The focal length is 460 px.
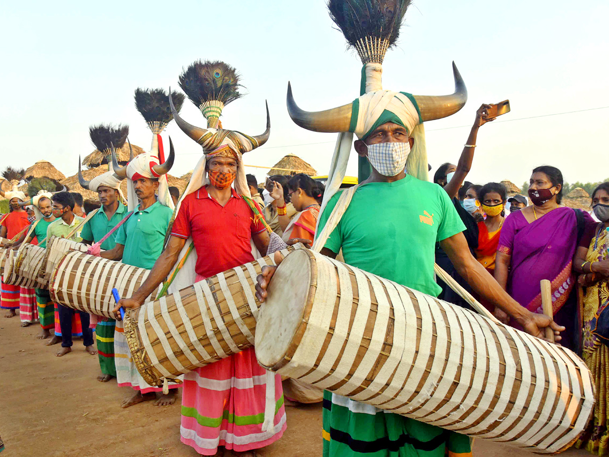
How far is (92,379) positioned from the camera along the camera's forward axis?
219 inches

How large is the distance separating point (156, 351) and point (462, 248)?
1840mm

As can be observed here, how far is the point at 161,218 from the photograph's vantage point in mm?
4760

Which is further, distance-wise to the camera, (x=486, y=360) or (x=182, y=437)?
(x=182, y=437)

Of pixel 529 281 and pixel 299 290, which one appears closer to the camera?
pixel 299 290

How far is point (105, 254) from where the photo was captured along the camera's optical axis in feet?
15.9

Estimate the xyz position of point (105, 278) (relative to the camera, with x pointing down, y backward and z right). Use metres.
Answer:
(0.46, -4.23, -1.83)

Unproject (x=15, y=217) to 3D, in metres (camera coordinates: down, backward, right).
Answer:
(-0.25, -10.11, -6.36)

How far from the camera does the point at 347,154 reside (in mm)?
2367

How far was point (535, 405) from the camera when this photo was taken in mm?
1873

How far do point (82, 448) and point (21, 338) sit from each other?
16.8 feet

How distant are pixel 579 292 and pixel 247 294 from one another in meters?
2.84

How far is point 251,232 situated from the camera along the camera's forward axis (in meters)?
3.71

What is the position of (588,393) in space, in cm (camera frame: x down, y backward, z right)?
(70, -198, 120)

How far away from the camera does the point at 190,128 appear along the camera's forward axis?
10.9 ft

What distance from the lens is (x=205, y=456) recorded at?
350 centimetres

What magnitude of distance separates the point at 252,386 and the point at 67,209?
5.34 meters

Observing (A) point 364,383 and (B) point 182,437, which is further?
(B) point 182,437

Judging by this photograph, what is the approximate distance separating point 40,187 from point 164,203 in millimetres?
15869

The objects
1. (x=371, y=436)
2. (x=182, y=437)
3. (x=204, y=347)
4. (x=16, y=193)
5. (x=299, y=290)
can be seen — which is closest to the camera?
(x=299, y=290)

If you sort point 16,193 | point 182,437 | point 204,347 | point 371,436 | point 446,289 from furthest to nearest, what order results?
point 16,193, point 446,289, point 182,437, point 204,347, point 371,436

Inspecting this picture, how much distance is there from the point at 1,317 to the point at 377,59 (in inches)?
409

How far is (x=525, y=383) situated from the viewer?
186cm
